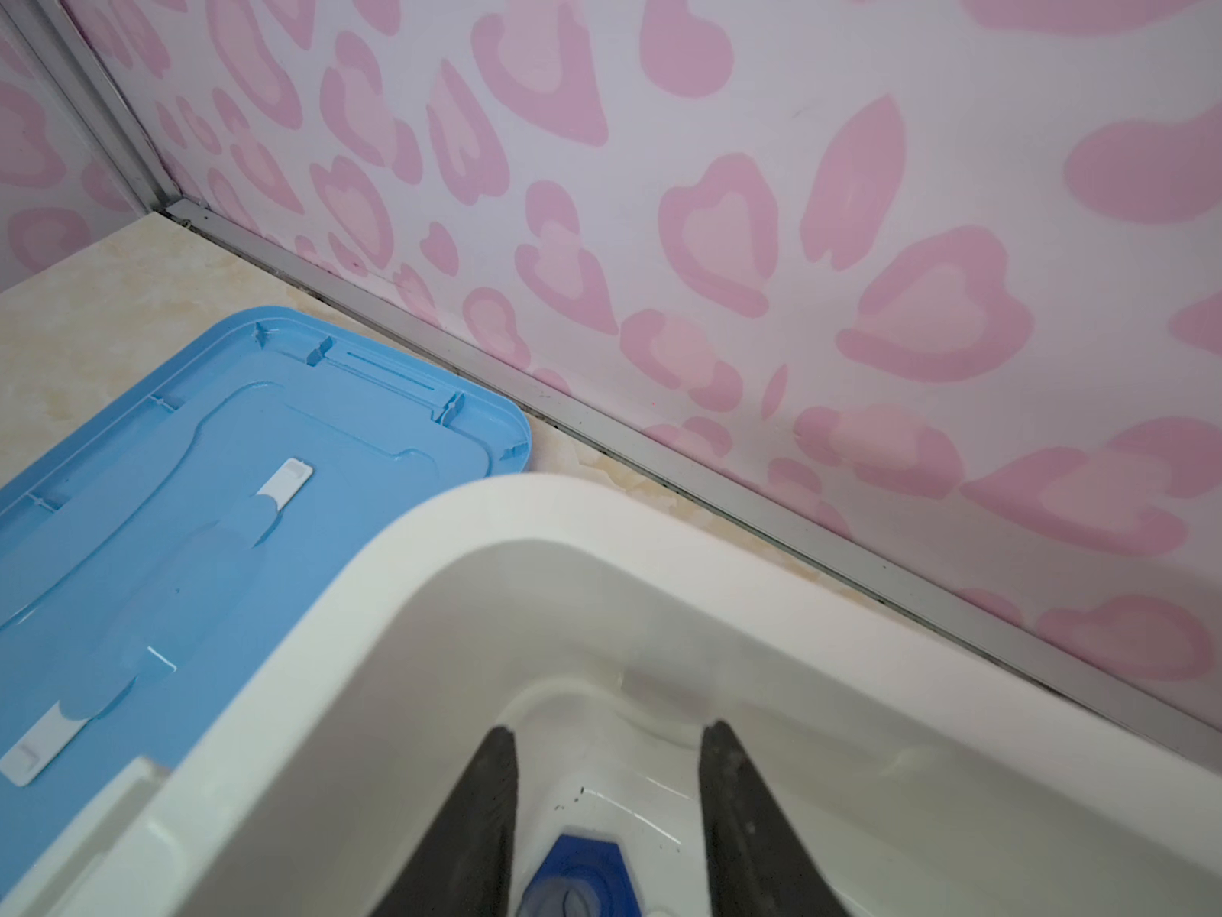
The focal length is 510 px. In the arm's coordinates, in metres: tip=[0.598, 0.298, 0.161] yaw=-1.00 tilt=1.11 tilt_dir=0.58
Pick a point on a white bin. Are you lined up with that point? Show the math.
White bin: pixel (429, 539)
Spot straight below the gripper: (602, 814)
Error right in the picture ~ -0.027 m
Error up in the picture ~ 0.026 m
Picture right, in the arm's axes = (cos(yaw), sin(yaw)) = (cos(-1.00), sin(-1.00)) = (0.540, -0.841)
Picture up, in the arm's axes = (-sin(yaw), cos(yaw)) = (0.841, 0.540)
Move = error right * picture right + error up * picture up = -0.027 * (0.540, -0.841) + 0.026 * (0.841, 0.540) = (0.007, 0.037) m
New position = tip + move = (0.598, 0.298) + (0.007, 0.037) = (0.605, 0.335) m
Distance to move = sqrt(0.007**2 + 0.037**2) = 0.038 m
Lined up (within 0.02 m)? 0.038 >= 0.02, so no
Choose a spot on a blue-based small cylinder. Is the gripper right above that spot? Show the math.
Blue-based small cylinder: pixel (580, 882)
Spot straight below the gripper: (602, 814)
Error right in the picture ~ -0.008 m
Error up in the picture ~ -0.020 m
Picture right, in the arm's axes = (cos(yaw), sin(yaw)) = (cos(-1.00), sin(-1.00)) = (0.540, -0.841)
Picture up, in the arm's axes = (-sin(yaw), cos(yaw)) = (0.841, 0.540)
Move = error right * picture right + error up * picture up = -0.008 * (0.540, -0.841) + (-0.020) * (0.841, 0.540) = (-0.021, -0.004) m
New position = tip + move = (0.598, 0.298) + (-0.021, -0.004) = (0.577, 0.294) m
Distance to move = sqrt((-0.021)**2 + (-0.004)**2) = 0.021 m
Lined up (within 0.02 m)? 0.021 >= 0.02, so no
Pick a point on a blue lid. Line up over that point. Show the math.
Blue lid: pixel (153, 477)
Spot straight below the gripper: (602, 814)
Error right in the picture ~ -0.256 m
Error up in the picture ~ 0.153 m
Picture right, in the arm's axes = (cos(yaw), sin(yaw)) = (cos(-1.00), sin(-1.00)) = (0.540, -0.841)
Picture up, in the arm's axes = (-sin(yaw), cos(yaw)) = (0.841, 0.540)
Move = error right * picture right + error up * picture up = -0.256 * (0.540, -0.841) + 0.153 * (0.841, 0.540) = (-0.010, 0.298) m
New position = tip + move = (0.598, 0.298) + (-0.010, 0.298) = (0.588, 0.596) m
Distance to move = sqrt((-0.010)**2 + 0.298**2) = 0.298 m
Lined up before moving (within 0.02 m)? 0.298 >= 0.02, so no
